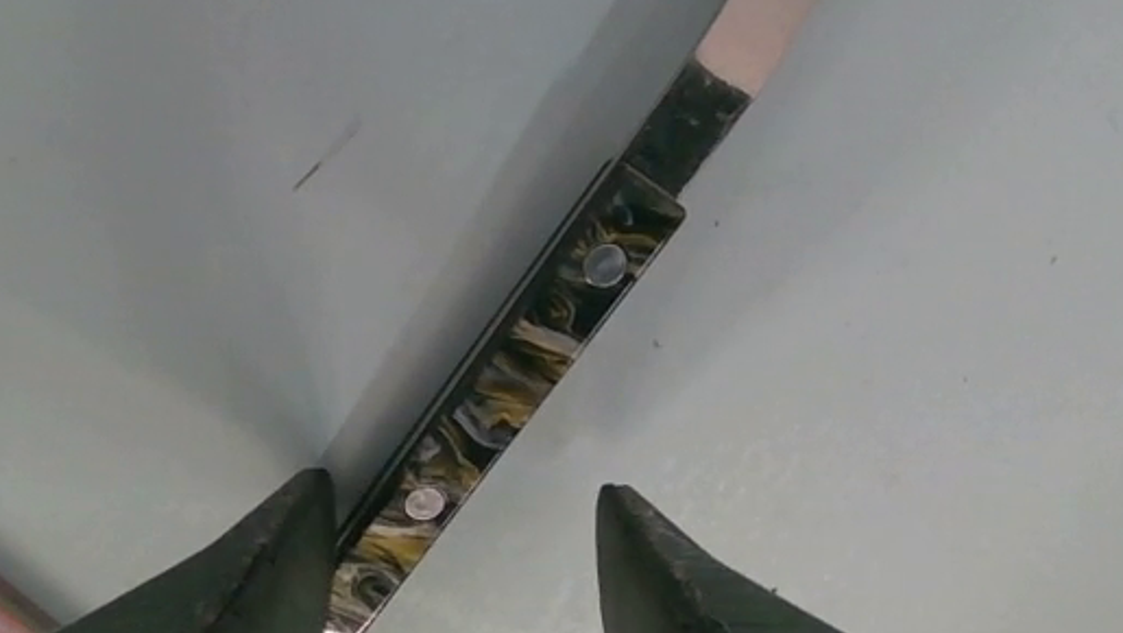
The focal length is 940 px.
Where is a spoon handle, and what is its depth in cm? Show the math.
Pixel: (513, 374)
Opposite edges: (476, 342), (545, 396)
Size in pixels = sqrt((545 - 476)^2 + (396 - 342)^2) = 88 px
Real size: about 1.3 cm
Distance from the camera = focal length * real size / size in pixels = 940 * 1.3 / 88 = 13.9 cm
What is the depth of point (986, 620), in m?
0.195
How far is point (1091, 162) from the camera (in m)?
0.146
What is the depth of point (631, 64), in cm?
12.5
